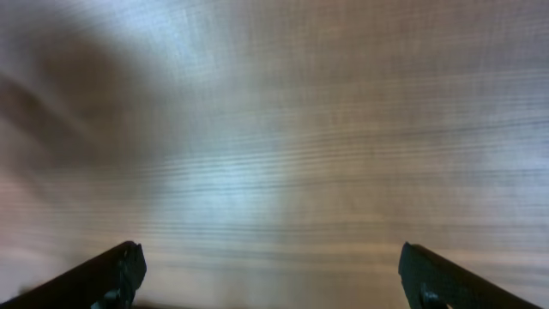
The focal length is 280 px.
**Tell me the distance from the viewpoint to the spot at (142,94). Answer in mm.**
Approximately 220 mm.

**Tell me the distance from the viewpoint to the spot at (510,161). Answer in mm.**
Approximately 168 mm.

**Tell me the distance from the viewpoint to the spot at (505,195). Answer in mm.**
Approximately 179 mm.

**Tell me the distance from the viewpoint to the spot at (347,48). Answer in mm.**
Approximately 164 mm.

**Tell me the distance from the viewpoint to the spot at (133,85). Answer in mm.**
Approximately 218 mm.

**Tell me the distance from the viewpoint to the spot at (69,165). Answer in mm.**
Approximately 286 mm.

